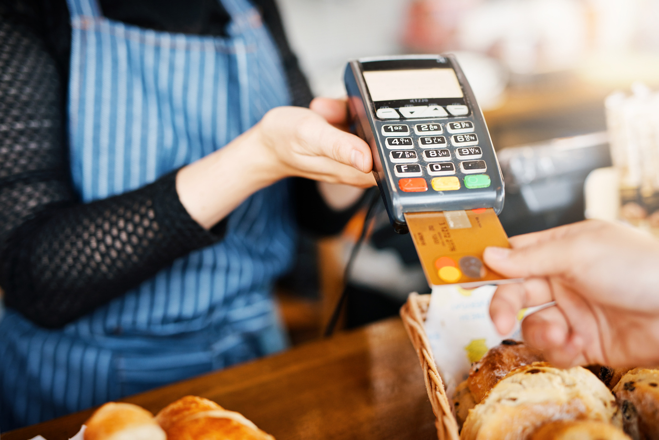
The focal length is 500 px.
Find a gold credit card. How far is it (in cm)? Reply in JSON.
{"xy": [457, 245], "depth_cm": 29.6}
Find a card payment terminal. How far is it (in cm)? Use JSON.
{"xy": [423, 135], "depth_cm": 35.3}
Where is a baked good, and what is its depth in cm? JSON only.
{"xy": [500, 365], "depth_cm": 32.8}
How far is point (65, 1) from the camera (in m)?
0.482
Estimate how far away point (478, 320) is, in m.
0.389
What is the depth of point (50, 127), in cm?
45.7
